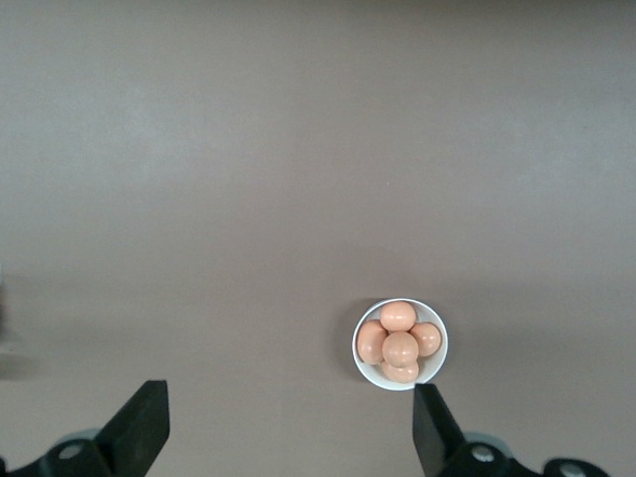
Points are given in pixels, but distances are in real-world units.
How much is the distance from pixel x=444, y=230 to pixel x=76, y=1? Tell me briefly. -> As the crow flies, pixel x=444, y=230 to pixel x=76, y=1 is 21 in.
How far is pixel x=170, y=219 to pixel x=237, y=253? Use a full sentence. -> Taking depth into account, pixel x=170, y=219 and pixel x=237, y=253 are 4 in apart.
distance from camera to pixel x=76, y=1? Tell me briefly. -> Pixel x=76, y=1 has a depth from the camera of 20 in.
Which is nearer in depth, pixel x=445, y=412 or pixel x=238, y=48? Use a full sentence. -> In the depth comparison of pixel x=445, y=412 and pixel x=238, y=48, the closer one is pixel x=445, y=412.
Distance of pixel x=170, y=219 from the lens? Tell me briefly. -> From the lens, pixel x=170, y=219 is about 21 in away.
